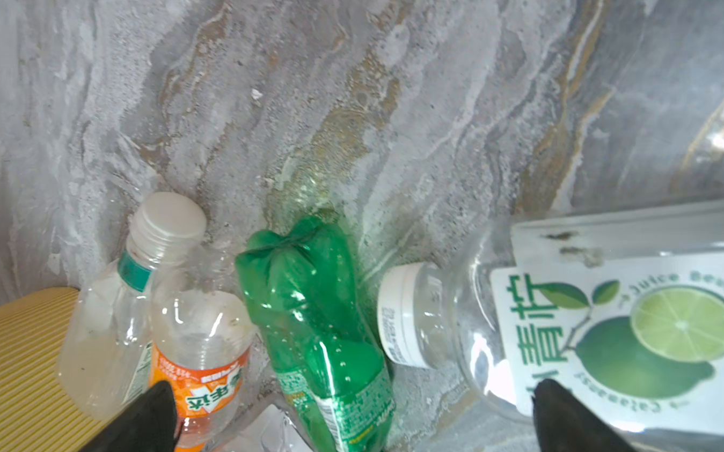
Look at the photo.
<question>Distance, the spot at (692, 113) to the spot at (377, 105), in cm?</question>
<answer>About 11.4 cm.</answer>
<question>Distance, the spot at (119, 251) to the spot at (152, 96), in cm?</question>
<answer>About 14.2 cm.</answer>
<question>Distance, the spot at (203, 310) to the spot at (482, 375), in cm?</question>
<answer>About 15.7 cm.</answer>
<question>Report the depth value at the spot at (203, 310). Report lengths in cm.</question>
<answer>About 21.2 cm.</answer>
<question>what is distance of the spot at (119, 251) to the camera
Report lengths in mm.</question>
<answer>About 306 mm.</answer>
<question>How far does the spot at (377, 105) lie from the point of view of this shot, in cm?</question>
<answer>About 16.4 cm.</answer>
